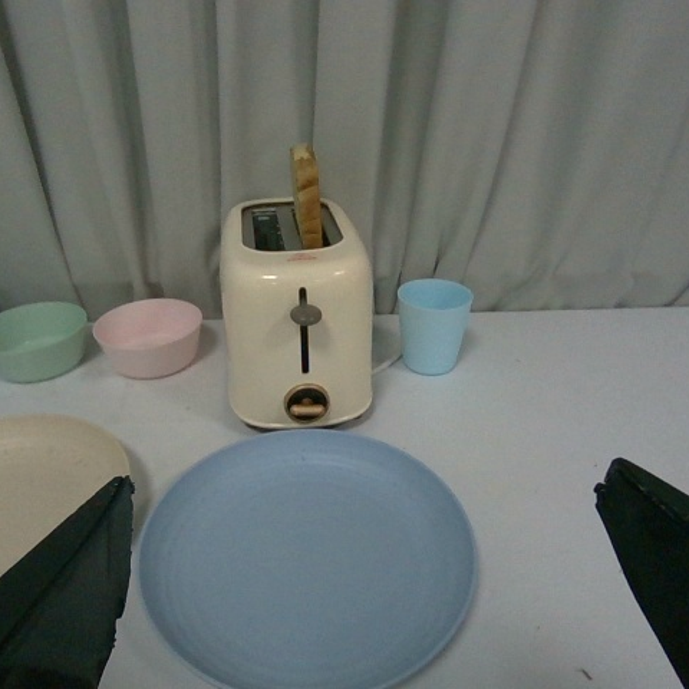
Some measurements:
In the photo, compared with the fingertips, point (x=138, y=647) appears lower.
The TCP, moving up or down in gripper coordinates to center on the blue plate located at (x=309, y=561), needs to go 25.1 centimeters down.
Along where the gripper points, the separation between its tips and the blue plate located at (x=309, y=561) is 19.1 centimeters.
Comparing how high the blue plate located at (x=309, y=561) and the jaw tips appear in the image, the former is lower.
